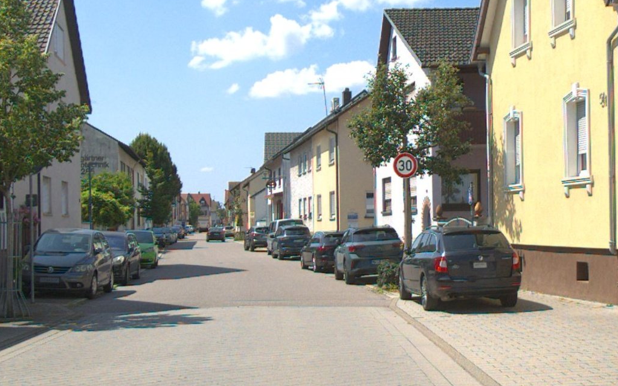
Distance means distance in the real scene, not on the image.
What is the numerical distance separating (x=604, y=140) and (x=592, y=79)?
4.09 feet

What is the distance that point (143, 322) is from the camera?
17.5 m

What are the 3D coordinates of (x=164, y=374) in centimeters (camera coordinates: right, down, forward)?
(-158, 189, 1076)

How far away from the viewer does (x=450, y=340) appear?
43.4 ft

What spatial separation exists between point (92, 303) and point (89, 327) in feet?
19.7

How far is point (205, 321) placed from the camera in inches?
670

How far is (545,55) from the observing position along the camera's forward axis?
20.6 m

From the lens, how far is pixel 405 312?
18.0 meters

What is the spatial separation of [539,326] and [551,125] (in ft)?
21.9

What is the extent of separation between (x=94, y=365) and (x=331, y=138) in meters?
40.0

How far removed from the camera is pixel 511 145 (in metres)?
23.0

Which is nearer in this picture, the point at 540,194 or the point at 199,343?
the point at 199,343

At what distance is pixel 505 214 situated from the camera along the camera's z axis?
23.3 m

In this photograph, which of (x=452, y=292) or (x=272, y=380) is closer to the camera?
(x=272, y=380)

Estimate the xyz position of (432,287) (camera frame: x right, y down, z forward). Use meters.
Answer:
(2.21, 1.61, 17.26)

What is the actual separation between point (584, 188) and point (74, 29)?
27724 mm

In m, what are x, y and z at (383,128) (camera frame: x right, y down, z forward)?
(1.86, -1.51, 24.13)

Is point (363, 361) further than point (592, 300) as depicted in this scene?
No

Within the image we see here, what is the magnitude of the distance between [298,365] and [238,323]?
17.5 ft

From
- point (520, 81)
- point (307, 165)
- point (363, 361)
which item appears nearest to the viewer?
point (363, 361)

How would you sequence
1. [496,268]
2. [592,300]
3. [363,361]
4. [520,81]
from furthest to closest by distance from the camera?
1. [520,81]
2. [592,300]
3. [496,268]
4. [363,361]

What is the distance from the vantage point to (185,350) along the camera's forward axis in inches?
509

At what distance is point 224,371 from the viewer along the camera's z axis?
10782 millimetres
